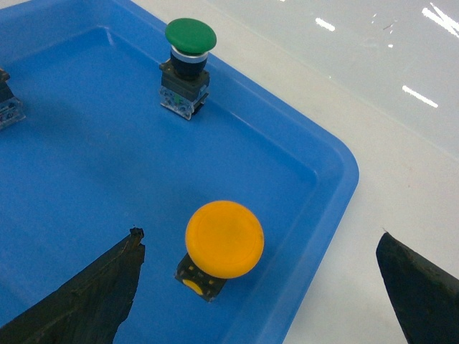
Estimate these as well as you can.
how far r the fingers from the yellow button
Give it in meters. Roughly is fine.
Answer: roughly 0.04 m
